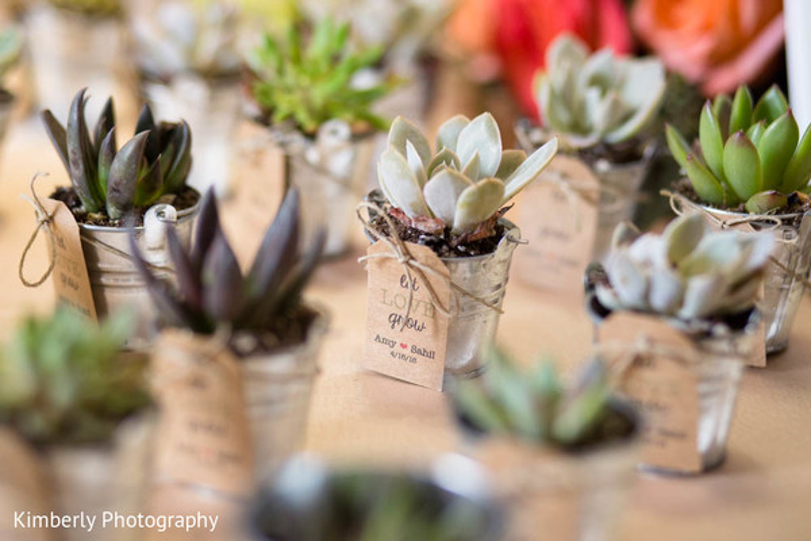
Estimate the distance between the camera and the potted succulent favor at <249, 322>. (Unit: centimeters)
approx. 43.9 cm
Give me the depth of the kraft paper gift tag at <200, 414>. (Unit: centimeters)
approx. 43.2 cm
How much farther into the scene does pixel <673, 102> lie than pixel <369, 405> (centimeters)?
approx. 17.4 cm
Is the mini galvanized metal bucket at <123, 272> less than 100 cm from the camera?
yes
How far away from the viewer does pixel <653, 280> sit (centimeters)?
approx. 44.8 cm
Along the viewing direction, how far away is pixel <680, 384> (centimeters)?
approx. 44.6 cm
